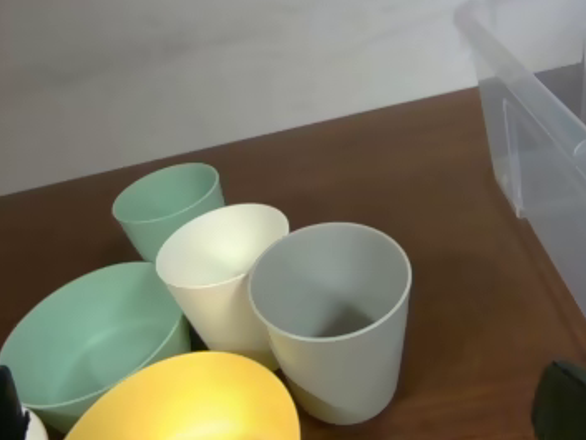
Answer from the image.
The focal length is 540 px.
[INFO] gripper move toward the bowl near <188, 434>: 0.051 m left, 0.168 m down, 0.135 m forward
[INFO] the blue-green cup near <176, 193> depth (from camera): 0.410 m
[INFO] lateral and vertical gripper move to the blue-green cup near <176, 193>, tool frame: 0.082 m left, 0.102 m down
